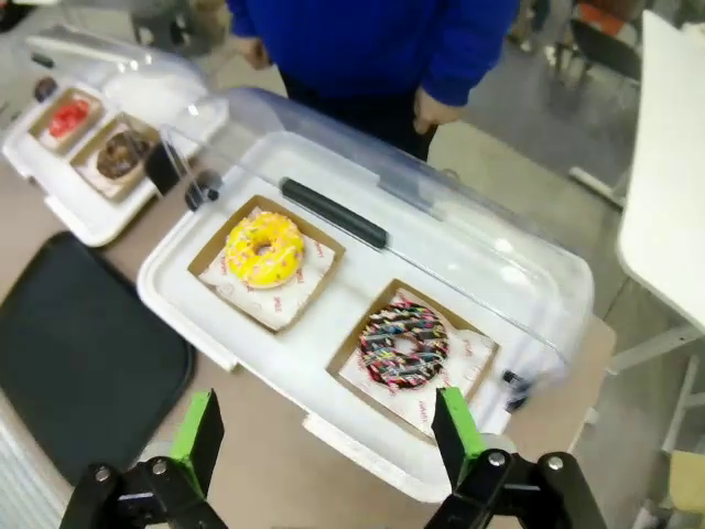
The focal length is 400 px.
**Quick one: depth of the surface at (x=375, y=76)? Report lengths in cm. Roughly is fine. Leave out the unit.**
60

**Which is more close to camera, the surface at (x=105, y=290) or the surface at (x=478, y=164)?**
surface at (x=105, y=290)

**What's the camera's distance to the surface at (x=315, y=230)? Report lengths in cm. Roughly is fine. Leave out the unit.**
46

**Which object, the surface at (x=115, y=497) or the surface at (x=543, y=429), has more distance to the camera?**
surface at (x=543, y=429)

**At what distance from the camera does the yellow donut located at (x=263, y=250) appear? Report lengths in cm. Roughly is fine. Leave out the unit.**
46

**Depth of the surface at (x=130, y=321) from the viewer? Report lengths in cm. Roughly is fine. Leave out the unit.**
45

